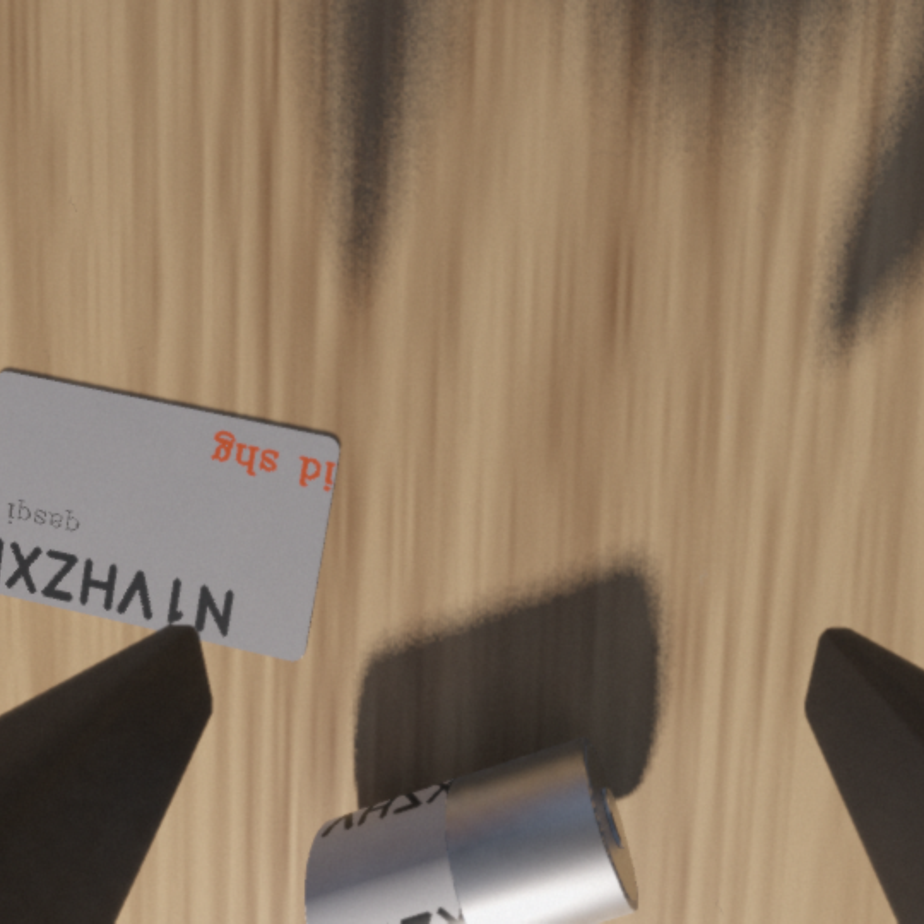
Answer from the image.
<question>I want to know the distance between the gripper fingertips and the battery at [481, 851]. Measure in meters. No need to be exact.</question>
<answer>About 0.05 meters</answer>
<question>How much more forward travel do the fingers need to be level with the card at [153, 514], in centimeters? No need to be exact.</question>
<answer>About 6 centimeters</answer>
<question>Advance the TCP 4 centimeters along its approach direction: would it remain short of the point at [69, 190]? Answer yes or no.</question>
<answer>Yes</answer>
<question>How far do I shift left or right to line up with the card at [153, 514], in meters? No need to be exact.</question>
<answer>Left 0.08 meters</answer>
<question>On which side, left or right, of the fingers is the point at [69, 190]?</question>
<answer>Left</answer>
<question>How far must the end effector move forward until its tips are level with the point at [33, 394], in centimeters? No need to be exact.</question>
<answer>About 7 centimeters</answer>
